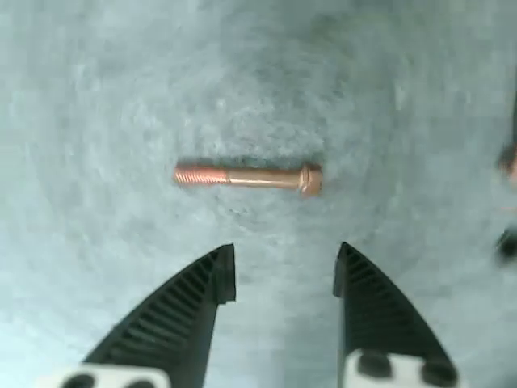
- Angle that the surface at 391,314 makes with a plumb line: 6 deg
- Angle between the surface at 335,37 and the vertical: 90 deg
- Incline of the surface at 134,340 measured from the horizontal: 85 deg
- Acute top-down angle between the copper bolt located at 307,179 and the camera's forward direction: 81 deg
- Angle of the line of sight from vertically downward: 24 deg
